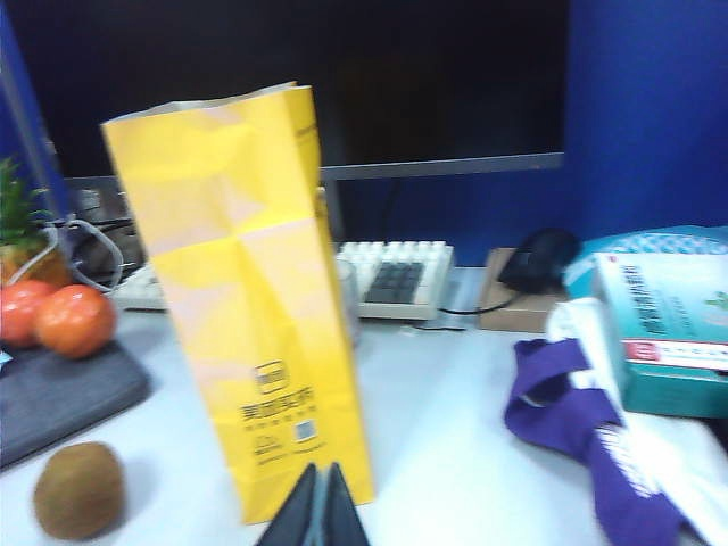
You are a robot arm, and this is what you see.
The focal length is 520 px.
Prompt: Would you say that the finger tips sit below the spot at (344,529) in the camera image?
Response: no

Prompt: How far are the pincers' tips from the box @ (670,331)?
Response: 0.326 m

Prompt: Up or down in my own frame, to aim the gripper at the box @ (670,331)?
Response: down

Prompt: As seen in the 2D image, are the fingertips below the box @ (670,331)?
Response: yes

